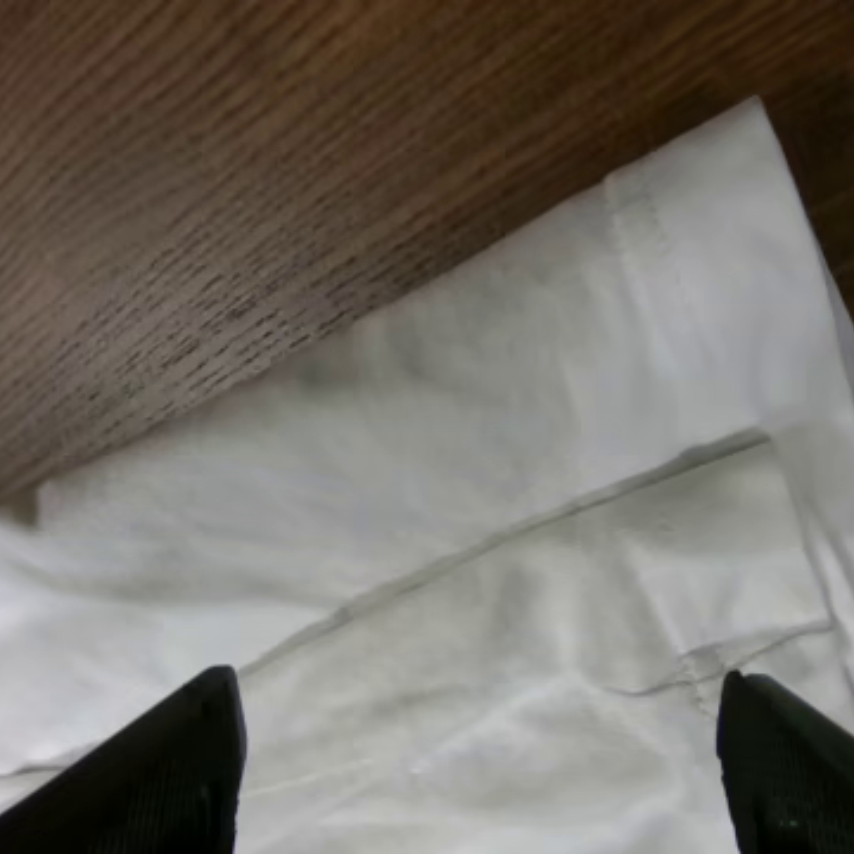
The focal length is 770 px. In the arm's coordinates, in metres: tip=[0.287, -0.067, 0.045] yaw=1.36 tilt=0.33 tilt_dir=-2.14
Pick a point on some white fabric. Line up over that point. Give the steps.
White fabric: pixel (556, 501)
Going straight down, the gripper lands at: (580, 540)
Offset right in the image ≈ -0.005 m
Offset up in the image ≈ 0.007 m
Image right, in the arm's axes = (cos(yaw), sin(yaw)) = (cos(1.36), sin(1.36)) = (0.209, 0.978)
Image up, in the arm's axes = (-sin(yaw), cos(yaw)) = (-0.978, 0.209)
Move = offset right * image right + offset up * image up = -0.005 * (0.209, 0.978) + 0.007 * (-0.978, 0.209) = (-0.008, -0.003) m
New position = tip + move = (0.287, -0.067) + (-0.008, -0.003) = (0.279, -0.070) m
Length of the move = sqrt((-0.008)^2 + (-0.003)^2) = 0.009 m
Lined up already (within 0.02 m)? 0.009 < 0.02, so yes
